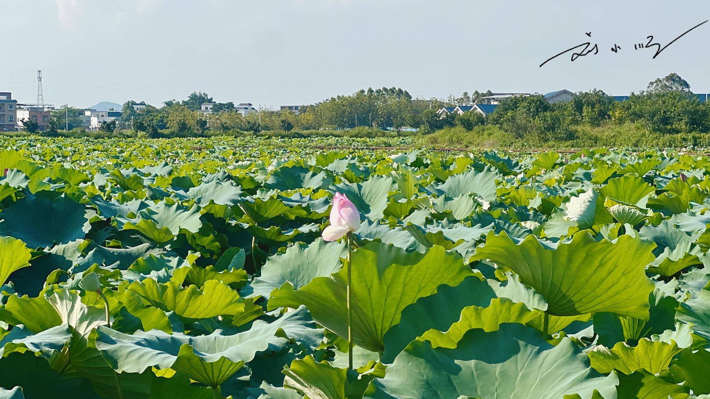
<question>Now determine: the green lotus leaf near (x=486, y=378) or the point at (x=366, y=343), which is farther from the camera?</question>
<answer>My answer is the point at (x=366, y=343).</answer>
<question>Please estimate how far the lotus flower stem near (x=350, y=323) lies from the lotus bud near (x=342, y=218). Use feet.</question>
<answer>approx 0.8 ft</answer>
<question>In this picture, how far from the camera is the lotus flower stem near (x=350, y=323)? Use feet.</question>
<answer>Depth: 7.8 ft.</answer>
